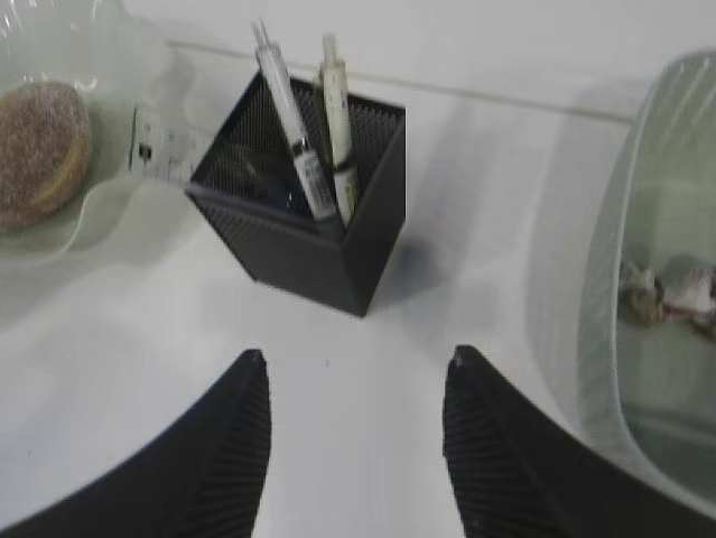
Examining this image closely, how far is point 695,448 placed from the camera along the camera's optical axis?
0.264 meters

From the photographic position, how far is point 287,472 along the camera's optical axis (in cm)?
28.0

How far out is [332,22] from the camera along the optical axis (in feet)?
1.328

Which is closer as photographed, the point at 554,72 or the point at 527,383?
the point at 527,383

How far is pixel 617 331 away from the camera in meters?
0.284

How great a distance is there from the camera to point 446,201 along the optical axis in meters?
0.333

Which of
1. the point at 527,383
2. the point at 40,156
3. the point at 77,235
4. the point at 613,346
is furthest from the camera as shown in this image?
the point at 77,235

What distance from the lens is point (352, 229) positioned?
0.716 feet

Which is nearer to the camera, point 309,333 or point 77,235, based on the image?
point 309,333

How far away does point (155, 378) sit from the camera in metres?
0.306

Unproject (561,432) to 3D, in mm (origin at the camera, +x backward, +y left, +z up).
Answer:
(-85, -31, -25)

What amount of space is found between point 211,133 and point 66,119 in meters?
0.086

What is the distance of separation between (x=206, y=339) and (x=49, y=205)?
0.419 feet

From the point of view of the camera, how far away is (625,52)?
0.367m

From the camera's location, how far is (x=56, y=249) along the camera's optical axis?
31.2cm

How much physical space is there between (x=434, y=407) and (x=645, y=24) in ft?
0.991

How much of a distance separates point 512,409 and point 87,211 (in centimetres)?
28.1

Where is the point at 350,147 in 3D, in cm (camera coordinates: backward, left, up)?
(-24.8, 0.4, 5.5)

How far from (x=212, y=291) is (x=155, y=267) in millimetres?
41

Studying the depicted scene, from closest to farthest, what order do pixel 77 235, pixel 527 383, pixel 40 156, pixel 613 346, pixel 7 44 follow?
pixel 613 346 → pixel 527 383 → pixel 40 156 → pixel 77 235 → pixel 7 44

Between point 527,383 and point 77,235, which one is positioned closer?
point 527,383

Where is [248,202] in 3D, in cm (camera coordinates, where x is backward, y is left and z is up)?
(-22.0, 4.4, 2.7)
